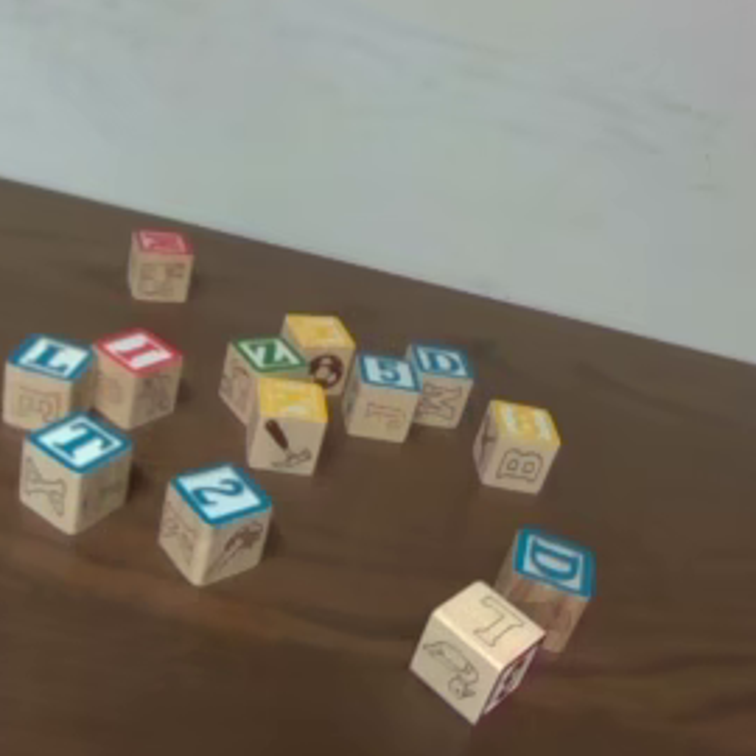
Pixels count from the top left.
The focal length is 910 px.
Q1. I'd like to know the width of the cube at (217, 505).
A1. 0.040 meters

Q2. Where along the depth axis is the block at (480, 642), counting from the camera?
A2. 0.306 meters

